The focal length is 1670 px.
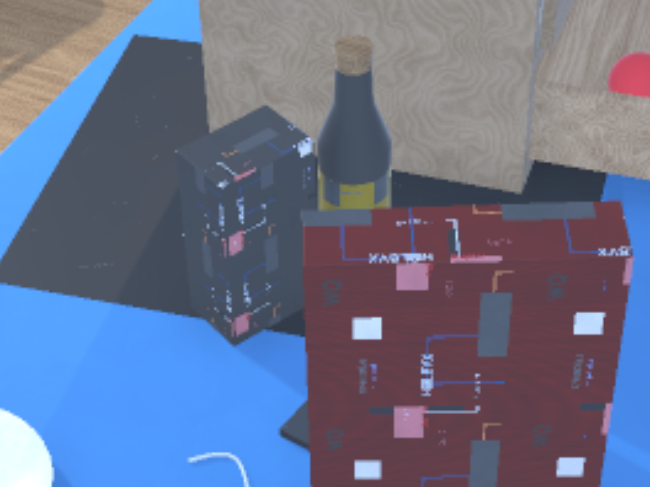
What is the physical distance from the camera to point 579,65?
5.413 feet

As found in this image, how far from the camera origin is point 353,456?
3.862 feet

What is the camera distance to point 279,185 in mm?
1328

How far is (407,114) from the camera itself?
4.998 ft

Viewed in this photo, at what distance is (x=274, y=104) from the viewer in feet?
5.134
